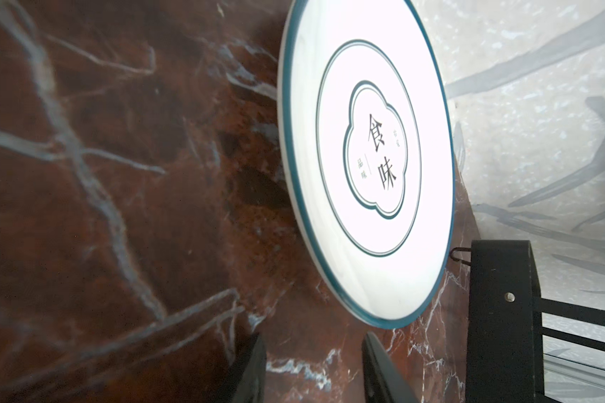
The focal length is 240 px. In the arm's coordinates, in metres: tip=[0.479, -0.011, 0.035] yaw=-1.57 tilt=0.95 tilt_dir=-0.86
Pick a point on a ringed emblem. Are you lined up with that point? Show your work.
Ringed emblem: pixel (365, 147)
Spot straight below the gripper: (284, 332)
Gap right in the picture ≈ 0.058 m
Gap up in the picture ≈ 0.094 m
Picture right, in the arm's axes = (cos(yaw), sin(yaw)) = (cos(-1.57), sin(-1.57)) = (0.001, -1.000)
Picture up, in the arm's axes = (-sin(yaw), cos(yaw)) = (1.000, 0.001)
Move = gap right × picture right + gap up × picture up = 0.058 × (0.001, -1.000) + 0.094 × (1.000, 0.001) = (0.094, -0.058) m
New position = tip + move = (0.479, -0.011) + (0.094, -0.058) = (0.573, -0.069) m
Distance to move = √(0.094² + (-0.058)²) = 0.110 m
Lined up (within 0.02 m)? 0.110 ≥ 0.02, so no
